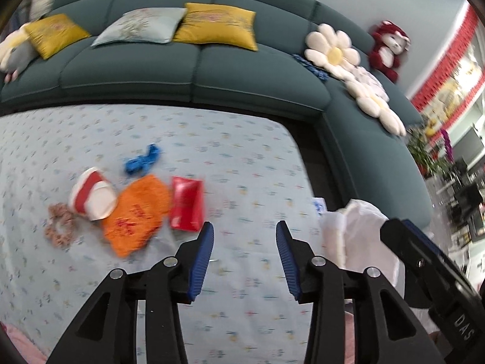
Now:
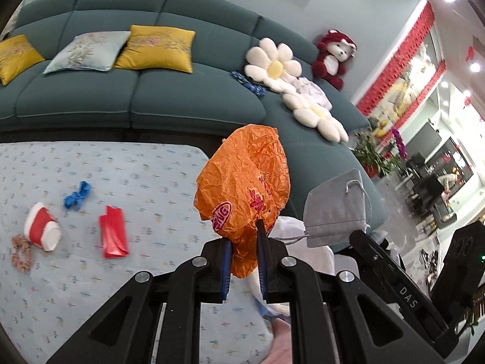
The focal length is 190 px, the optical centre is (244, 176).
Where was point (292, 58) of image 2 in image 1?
[350, 46]
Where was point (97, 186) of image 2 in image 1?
[169, 151]
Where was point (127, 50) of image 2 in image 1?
[185, 25]
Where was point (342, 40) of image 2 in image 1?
[396, 32]
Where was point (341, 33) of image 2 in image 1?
[395, 25]
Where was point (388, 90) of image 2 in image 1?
[440, 88]
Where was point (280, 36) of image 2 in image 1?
[337, 23]
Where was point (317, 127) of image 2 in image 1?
[379, 117]
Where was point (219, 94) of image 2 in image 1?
[286, 73]
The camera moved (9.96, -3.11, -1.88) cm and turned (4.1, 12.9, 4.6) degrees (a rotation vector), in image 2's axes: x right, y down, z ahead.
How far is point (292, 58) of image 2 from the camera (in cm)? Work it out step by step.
Same point in image 1: (350, 46)
Lens distortion: too large to triangulate
Depth by eye ≈ 136.8 cm
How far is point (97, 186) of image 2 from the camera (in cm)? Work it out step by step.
Same point in image 1: (169, 151)
Lens distortion: too large to triangulate
Depth by eye ≈ 32.7 cm
